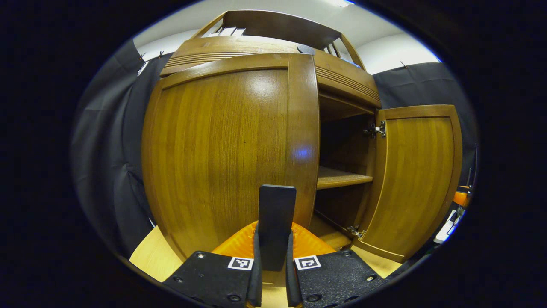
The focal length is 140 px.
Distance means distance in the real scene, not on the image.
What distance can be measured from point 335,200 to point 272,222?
1.484ft

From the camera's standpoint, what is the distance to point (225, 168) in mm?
162

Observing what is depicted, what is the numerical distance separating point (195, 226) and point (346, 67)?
48.6 cm

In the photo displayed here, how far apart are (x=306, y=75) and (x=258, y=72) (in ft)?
0.21

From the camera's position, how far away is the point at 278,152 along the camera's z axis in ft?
0.53

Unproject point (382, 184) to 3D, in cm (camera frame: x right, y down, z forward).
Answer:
(29.5, 8.6, 27.3)

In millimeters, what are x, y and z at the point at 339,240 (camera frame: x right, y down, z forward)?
(233, 329, 344)

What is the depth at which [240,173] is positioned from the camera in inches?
6.49

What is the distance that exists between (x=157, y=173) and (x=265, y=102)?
0.620 ft

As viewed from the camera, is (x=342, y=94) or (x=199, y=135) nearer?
(x=199, y=135)

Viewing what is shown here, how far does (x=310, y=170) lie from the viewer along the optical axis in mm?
151

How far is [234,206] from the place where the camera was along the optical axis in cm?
16.7

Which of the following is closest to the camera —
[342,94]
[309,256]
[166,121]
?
[309,256]

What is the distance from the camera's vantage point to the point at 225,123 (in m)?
0.16

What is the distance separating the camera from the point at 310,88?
14.2cm

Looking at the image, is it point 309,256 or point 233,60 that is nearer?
point 309,256

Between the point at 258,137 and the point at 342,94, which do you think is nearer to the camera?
the point at 258,137

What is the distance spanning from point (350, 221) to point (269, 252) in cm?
40.7

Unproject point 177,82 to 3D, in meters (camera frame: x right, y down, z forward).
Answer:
(-0.139, -0.123, 0.137)

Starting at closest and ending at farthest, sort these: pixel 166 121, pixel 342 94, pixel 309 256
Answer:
1. pixel 309 256
2. pixel 166 121
3. pixel 342 94

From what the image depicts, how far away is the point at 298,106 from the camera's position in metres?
0.15

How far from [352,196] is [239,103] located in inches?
17.61

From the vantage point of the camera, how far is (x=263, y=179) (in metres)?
0.16
